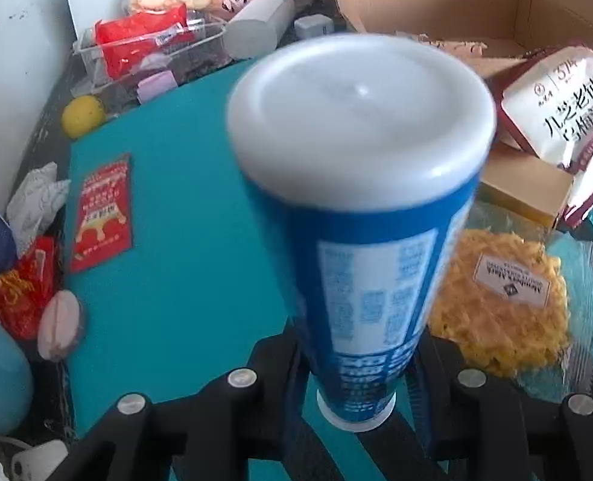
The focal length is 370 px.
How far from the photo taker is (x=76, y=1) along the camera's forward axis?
1.461ft

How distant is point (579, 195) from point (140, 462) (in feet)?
0.887

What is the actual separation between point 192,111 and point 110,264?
0.194 metres

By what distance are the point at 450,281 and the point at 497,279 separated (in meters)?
0.025

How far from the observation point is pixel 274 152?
1.55 inches

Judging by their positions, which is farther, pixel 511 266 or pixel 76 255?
pixel 76 255

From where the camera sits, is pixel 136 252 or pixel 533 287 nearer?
pixel 533 287

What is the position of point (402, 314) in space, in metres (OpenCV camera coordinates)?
(0.017, 0.012, 0.057)

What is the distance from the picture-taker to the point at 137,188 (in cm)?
31.2

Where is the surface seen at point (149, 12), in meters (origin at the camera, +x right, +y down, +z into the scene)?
(-0.225, -0.316, 0.431)

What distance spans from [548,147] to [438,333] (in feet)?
0.477

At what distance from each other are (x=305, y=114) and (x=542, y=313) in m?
0.169

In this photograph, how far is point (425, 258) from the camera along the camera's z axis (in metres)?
0.046

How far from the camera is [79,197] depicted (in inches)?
12.23

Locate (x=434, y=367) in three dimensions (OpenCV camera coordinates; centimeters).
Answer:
(3.3, 3.2, 8.3)

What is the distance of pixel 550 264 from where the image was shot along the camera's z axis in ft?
0.546

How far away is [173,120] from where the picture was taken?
37.0 cm

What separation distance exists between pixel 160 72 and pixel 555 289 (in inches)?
18.35

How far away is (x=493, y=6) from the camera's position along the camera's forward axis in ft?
1.150

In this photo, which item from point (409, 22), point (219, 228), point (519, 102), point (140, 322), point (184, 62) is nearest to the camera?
point (519, 102)

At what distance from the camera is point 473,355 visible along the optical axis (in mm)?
152

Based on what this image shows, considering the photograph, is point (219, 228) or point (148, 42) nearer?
point (219, 228)

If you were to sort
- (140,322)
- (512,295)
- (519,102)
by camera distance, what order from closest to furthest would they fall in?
(512,295) < (519,102) < (140,322)
